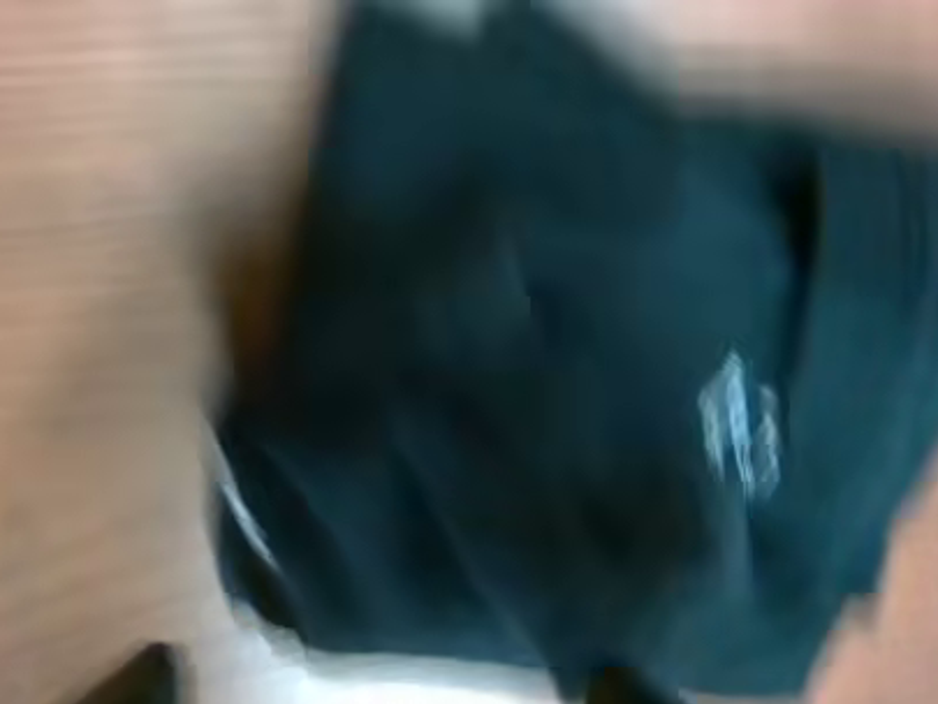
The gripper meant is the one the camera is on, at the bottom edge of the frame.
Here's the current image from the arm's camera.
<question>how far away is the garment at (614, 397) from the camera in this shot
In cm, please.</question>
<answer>Estimated at 17.7 cm.</answer>
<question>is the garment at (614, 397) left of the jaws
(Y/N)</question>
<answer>N</answer>
